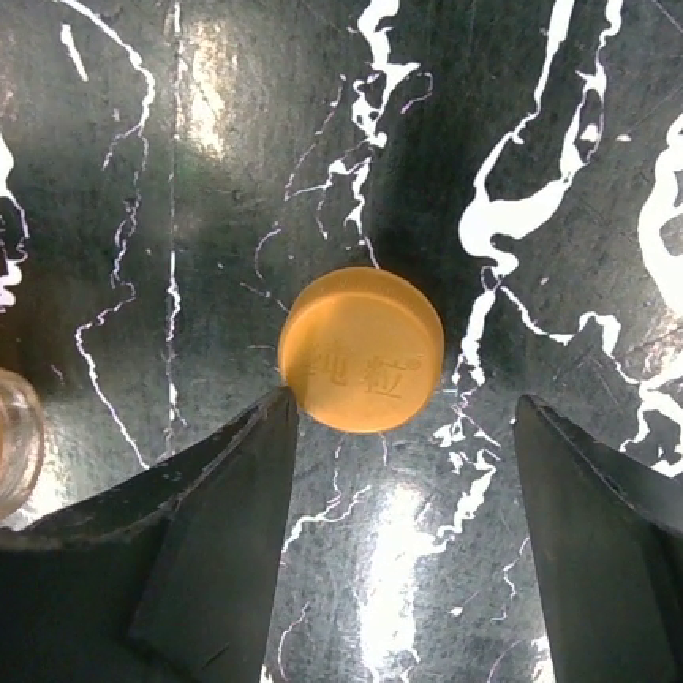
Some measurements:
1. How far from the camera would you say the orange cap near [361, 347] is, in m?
Somewhere near 0.140 metres.
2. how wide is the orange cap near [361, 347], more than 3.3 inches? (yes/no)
No.
